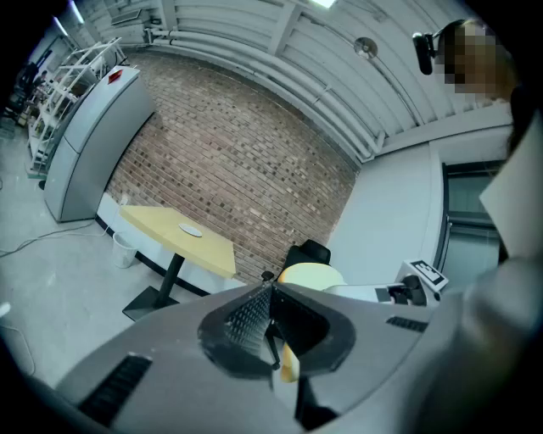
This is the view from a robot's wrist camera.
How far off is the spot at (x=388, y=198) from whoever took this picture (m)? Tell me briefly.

Roughly 1.23m from the viewpoint.

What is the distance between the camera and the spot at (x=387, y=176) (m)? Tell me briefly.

Close to 1.35m.

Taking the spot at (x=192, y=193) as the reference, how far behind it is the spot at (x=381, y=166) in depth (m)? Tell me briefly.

Around 0.32m, I think.

